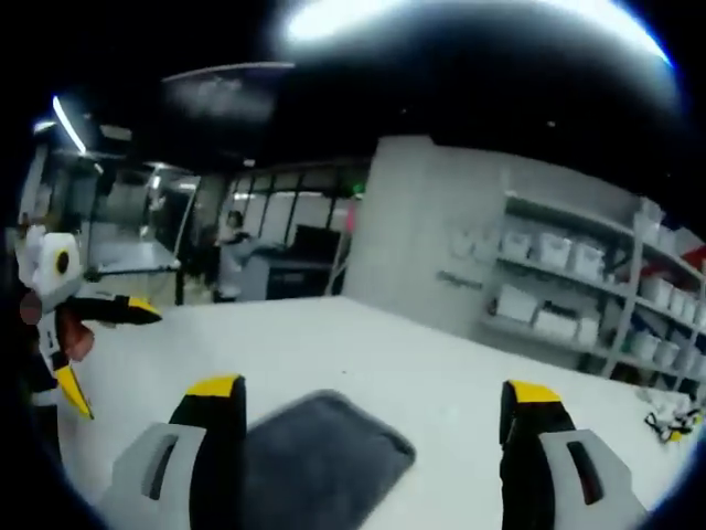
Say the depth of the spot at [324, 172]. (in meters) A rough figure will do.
Roughly 3.97 m
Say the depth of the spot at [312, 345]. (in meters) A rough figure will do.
Roughly 0.58 m
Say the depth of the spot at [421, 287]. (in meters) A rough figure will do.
Roughly 2.72 m
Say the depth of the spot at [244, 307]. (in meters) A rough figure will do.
Roughly 0.69 m
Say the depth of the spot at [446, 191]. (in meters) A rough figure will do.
Roughly 2.59 m
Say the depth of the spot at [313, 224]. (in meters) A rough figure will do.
Roughly 4.06 m
